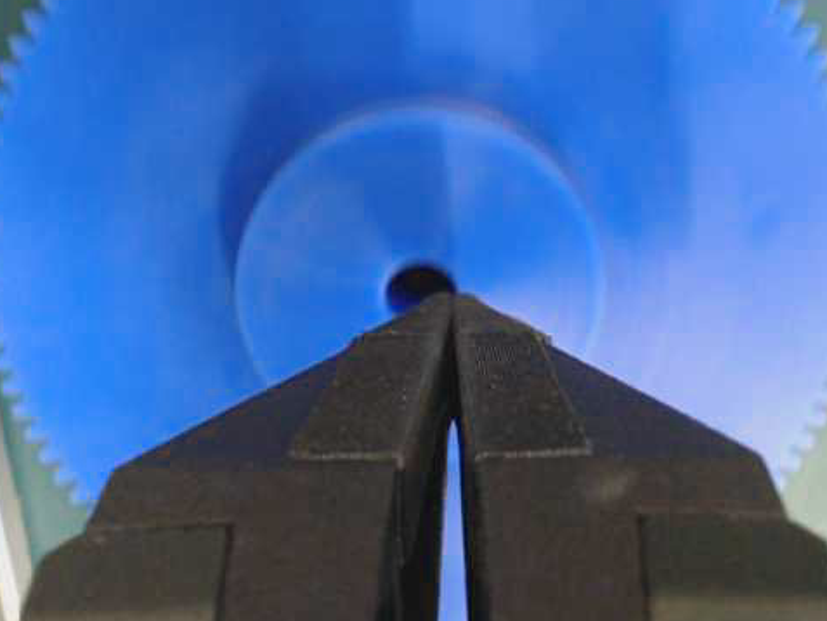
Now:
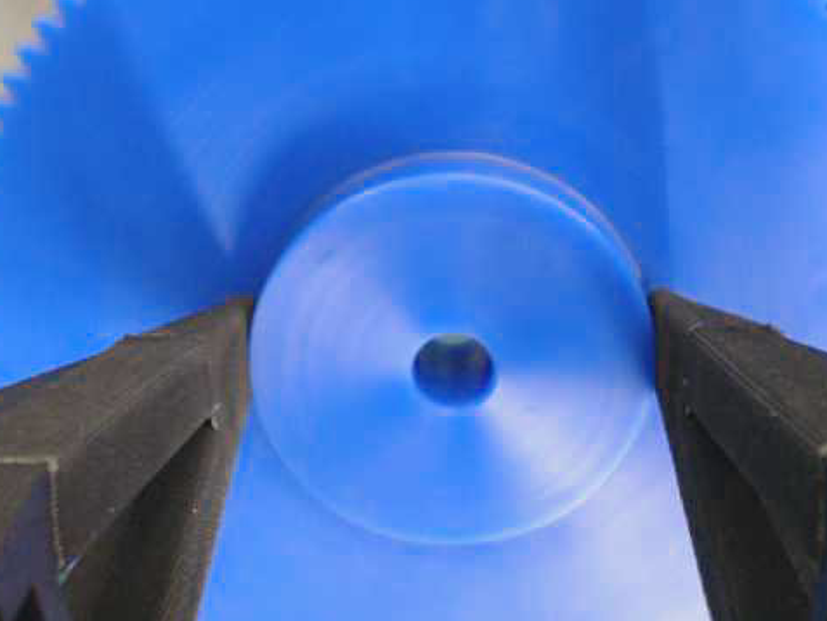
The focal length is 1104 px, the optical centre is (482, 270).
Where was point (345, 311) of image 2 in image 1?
out of view
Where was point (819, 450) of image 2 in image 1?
on the gripper
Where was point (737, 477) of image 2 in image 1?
on the gripper
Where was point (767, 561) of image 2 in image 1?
on the gripper
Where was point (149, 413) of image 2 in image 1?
on the gripper
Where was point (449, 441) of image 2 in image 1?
out of view
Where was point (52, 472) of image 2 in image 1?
on the gripper
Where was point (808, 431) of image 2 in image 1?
on the gripper
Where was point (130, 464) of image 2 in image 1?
on the gripper
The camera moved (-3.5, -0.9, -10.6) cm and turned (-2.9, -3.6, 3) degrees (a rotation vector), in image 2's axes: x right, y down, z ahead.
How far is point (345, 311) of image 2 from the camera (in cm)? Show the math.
Match in image 1: out of view, so can't triangulate
Depth by eye ≈ 16.0 cm
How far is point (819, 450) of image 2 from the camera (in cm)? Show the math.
Match in image 1: it moves with the camera, so can't triangulate
Depth by eye ≈ 9.8 cm
